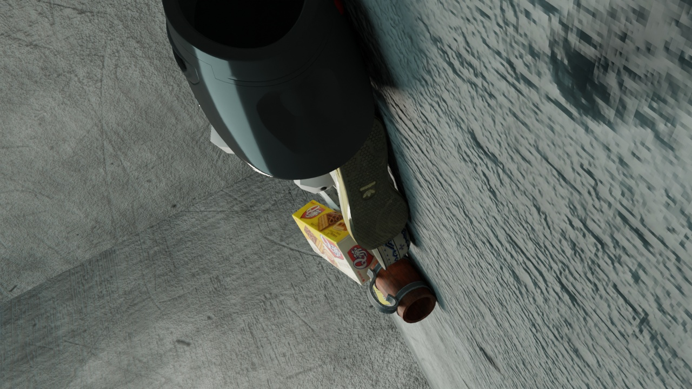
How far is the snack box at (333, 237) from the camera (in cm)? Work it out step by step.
Edge pixels: (305, 204), (366, 282)
Real size ≈ 20.4 cm
Size in pixels = sqrt((366 - 305)^2 + (282 - 204)^2) = 99 px
Focal length ≈ 500 px
Distance = focal length * real size / size in pixels = 500 * 20.4 / 99 = 103.0 cm
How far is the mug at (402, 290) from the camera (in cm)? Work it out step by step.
Edge pixels: (368, 297), (436, 298)
Real size ≈ 11.9 cm
Size in pixels = sqrt((436 - 368)^2 + (298 - 297)^2) = 68 px
Distance = focal length * real size / size in pixels = 500 * 11.9 / 68 = 87.5 cm
